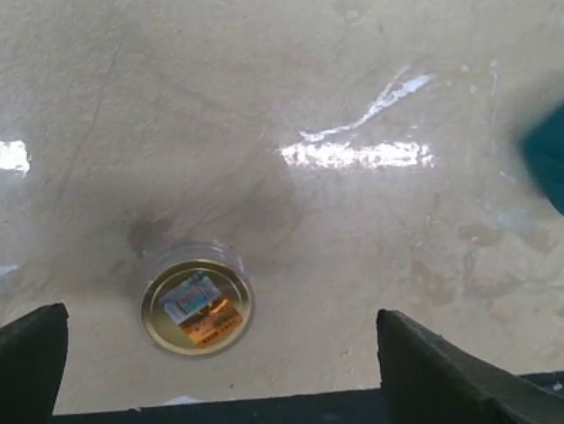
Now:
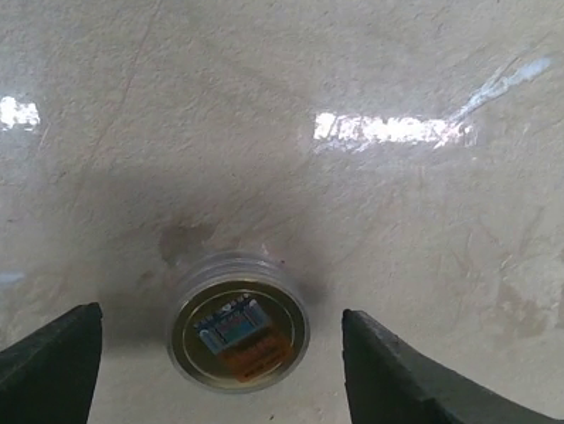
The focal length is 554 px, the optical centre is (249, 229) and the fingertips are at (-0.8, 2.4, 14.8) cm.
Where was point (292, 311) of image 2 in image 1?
[238, 285]
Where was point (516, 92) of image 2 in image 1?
[405, 102]
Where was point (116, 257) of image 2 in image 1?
[94, 249]
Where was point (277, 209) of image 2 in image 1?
[222, 203]
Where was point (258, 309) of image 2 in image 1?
[210, 284]
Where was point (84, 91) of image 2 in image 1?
[63, 114]
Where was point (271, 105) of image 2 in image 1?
[212, 120]
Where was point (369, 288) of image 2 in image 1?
[304, 266]
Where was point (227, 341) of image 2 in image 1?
[187, 312]
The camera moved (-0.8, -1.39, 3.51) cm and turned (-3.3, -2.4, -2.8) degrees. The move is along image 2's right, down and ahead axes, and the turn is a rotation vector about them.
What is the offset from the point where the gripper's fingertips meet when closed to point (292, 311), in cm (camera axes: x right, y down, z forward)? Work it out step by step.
Same point in image 1: (238, 285)
Lens distortion: small
Corrected for the turn = (238, 285) rotated by (3.3, 2.4, 2.8) degrees = (259, 253)
Shift in y = 253 - 311 = -58 px
Pixels from centre = 253 - 229 = 24 px
Depth = (focal length · move down - pixels from centre · move ahead) / shift = (554 · (-1.39) - 24 · 3.51) / (-58) = (-770.06 - 84.24) / (-58) = -854.3 / (-58) = 14.7 cm
Right of the camera = (x - centre x) · depth / focal length = (292 - 249) · 14.7 / 554 = 1.1 cm
Down from the camera = (y - centre y) · depth / focal length = (311 - 229) · 14.7 / 554 = 2.2 cm
Offset = (right, down, depth) - fingertips = (1.1, 2.2, 14.7) - (-0.8, 2.4, 14.8) = (1.9, -0.2, -0.1) cm
Between the fingers? yes
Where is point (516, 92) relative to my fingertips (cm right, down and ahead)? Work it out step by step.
Same point in image 1: (405, 102)
Lens distortion: small
Corrected for the turn = (405, 102) rotated by (3.3, 2.4, 2.8) degrees = (440, 75)
Shift in x = 440 - 516 = -76 px
Pixels from centre = 440 - 249 = 191 px
Depth = (focal length · move right - pixels from centre · move ahead) / shift = (554 · (-0.8) - 191 · 3.51) / (-76) = (-443.2 - 670.41) / (-76) = -1113.61 / (-76) = 14.7 cm
Right of the camera = (x - centre x) · depth / focal length = (516 - 249) · 14.7 / 554 = 7.1 cm
Down from the camera = (y - centre y) · depth / focal length = (92 - 229) · 14.7 / 554 = -3.6 cm
Offset = (right, down, depth) - fingertips = (7.1, -3.6, 14.7) - (-0.8, 2.4, 14.8) = (7.9, -6.0, -0.1) cm
Between the fingers? no
